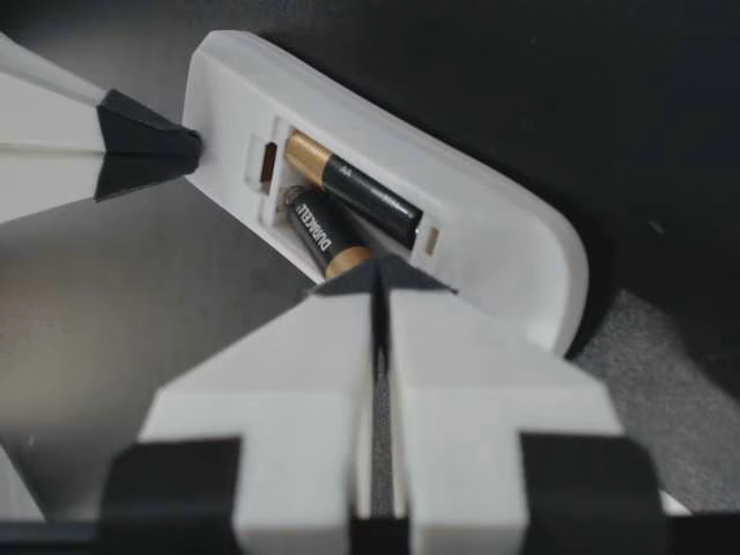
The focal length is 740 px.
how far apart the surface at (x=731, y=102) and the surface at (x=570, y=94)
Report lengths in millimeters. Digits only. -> 33
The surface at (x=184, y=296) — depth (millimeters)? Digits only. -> 294
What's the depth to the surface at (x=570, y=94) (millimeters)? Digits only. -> 157
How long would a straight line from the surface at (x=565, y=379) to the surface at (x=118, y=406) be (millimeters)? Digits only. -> 328
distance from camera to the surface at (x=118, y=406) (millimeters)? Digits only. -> 363
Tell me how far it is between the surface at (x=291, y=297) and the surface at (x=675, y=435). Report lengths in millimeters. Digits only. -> 130
